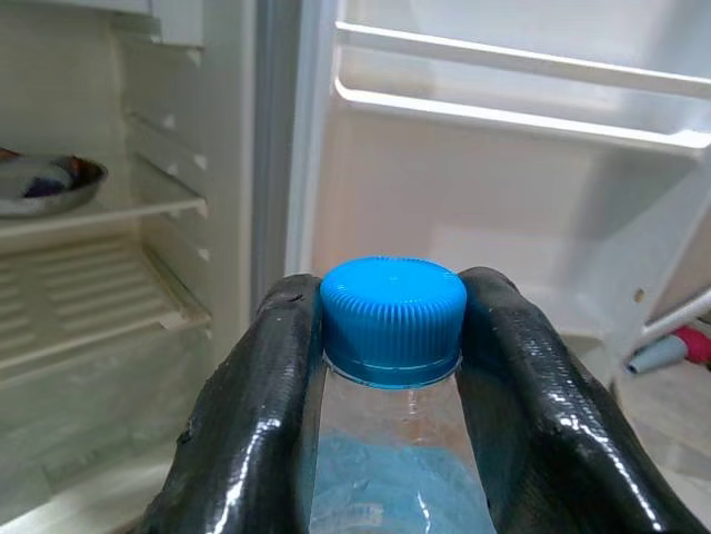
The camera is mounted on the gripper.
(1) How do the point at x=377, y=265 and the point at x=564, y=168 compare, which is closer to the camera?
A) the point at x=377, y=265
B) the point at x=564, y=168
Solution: A
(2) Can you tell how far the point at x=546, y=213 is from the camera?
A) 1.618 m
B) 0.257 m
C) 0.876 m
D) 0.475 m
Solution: D
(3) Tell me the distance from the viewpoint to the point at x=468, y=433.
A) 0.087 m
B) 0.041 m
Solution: A
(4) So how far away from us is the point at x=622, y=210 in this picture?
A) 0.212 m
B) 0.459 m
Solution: B
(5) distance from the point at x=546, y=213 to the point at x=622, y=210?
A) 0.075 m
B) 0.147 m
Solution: A
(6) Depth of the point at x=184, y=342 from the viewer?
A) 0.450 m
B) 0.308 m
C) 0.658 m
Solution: C
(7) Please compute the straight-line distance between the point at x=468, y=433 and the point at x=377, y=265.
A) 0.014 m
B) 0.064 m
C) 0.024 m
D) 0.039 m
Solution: D
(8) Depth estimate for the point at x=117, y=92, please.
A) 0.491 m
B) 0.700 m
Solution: B
